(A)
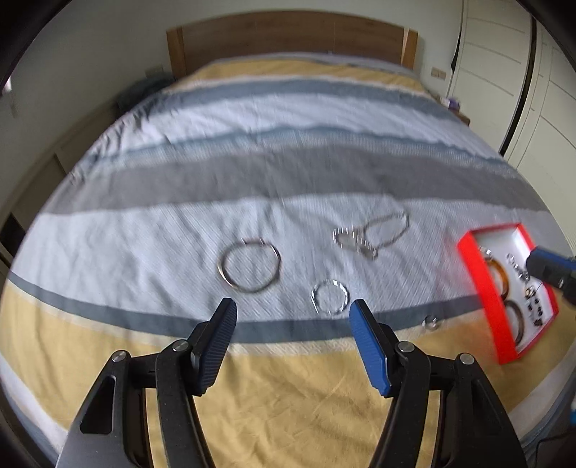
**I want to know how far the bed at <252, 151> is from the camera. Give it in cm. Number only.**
41.2

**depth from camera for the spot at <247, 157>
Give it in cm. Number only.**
39.9

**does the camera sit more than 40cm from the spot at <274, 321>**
No

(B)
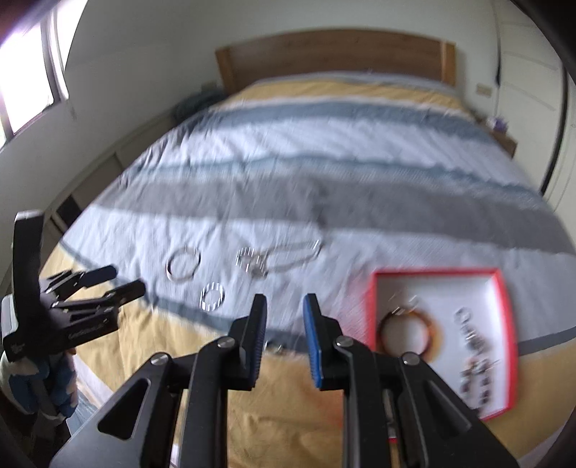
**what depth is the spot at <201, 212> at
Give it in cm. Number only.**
45.8

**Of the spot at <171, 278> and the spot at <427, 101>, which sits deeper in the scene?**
spot at <427, 101>

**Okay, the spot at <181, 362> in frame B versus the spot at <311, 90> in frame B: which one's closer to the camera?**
spot at <181, 362> in frame B

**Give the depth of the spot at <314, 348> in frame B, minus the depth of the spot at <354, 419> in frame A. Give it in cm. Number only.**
-7.2

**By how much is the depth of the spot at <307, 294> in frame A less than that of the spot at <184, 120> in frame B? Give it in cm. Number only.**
128.8

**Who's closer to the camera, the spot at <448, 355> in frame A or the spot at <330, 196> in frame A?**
spot at <448, 355> in frame A

